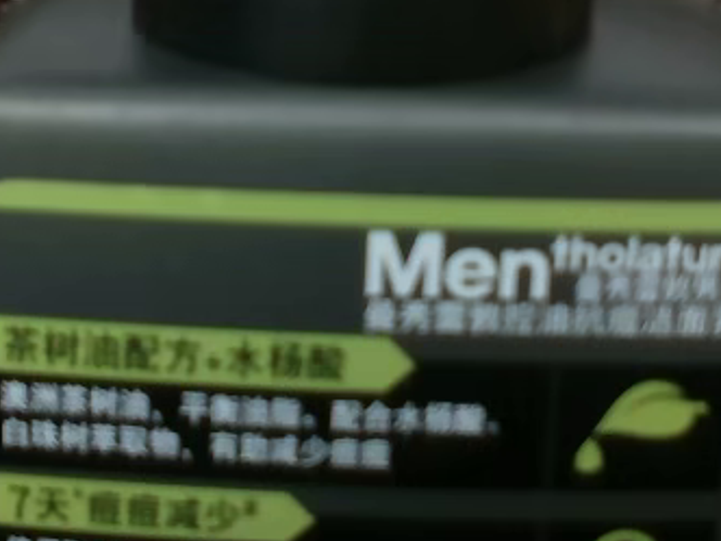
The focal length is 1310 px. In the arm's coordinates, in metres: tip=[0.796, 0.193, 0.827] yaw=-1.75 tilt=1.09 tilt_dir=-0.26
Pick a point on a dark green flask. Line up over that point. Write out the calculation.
Dark green flask: pixel (361, 303)
Spot straight below the gripper: (330, 430)
Error right in the image ~ -0.007 m (as if seen from straight overhead; perspective puts the point's pixel right of the landing spot)
Error up in the image ~ -0.018 m (as if seen from straight overhead; perspective puts the point's pixel above the landing spot)
Image right, in the arm's axes = (cos(yaw), sin(yaw)) = (cos(-1.75), sin(-1.75)) = (-0.178, -0.984)
Image up, in the arm's axes = (-sin(yaw), cos(yaw)) = (0.984, -0.178)
Move = error right * image right + error up * image up = -0.007 * (-0.178, -0.984) + (-0.018) * (0.984, -0.178) = (-0.016, 0.010) m
Goal = tip + move = (0.796, 0.193) + (-0.016, 0.010) = (0.780, 0.203) m
Length of the move = sqrt((-0.016)**2 + 0.010**2) = 0.019 m
Lined up already (within 0.02 m)? 0.019 < 0.02, so yes
